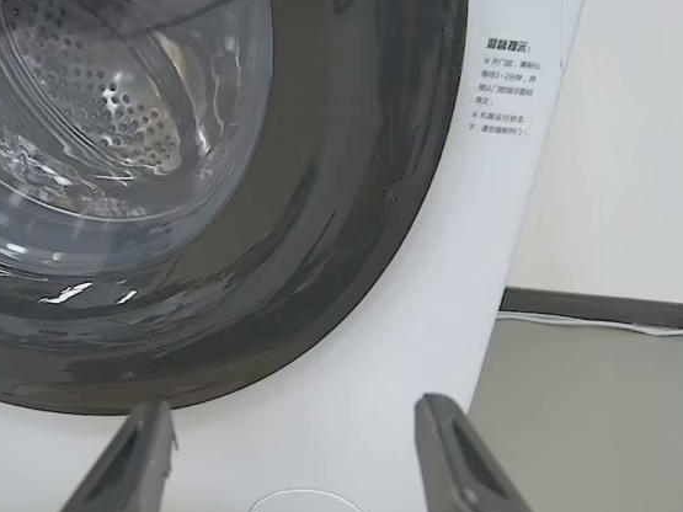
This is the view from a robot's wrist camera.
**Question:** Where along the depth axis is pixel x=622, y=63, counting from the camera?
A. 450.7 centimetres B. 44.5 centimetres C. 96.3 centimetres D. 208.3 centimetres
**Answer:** C. 96.3 centimetres

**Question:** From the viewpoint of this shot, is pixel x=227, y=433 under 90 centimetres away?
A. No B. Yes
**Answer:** B. Yes

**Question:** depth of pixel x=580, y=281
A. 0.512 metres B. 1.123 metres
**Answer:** B. 1.123 metres

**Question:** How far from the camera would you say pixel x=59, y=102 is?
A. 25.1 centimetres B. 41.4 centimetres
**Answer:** B. 41.4 centimetres

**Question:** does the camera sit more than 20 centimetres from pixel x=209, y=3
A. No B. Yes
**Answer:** B. Yes

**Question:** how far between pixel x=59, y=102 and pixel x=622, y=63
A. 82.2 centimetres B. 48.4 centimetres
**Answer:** A. 82.2 centimetres

